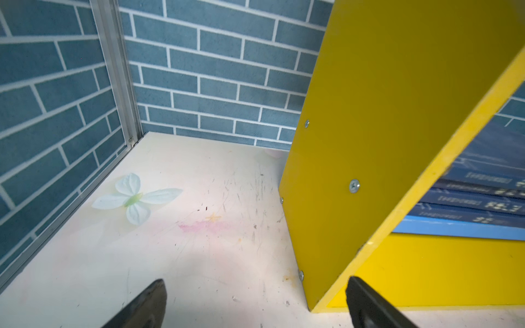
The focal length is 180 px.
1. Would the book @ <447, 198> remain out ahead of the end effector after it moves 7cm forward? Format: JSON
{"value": false}
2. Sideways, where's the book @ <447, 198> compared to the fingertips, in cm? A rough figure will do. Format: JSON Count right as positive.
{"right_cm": 13}
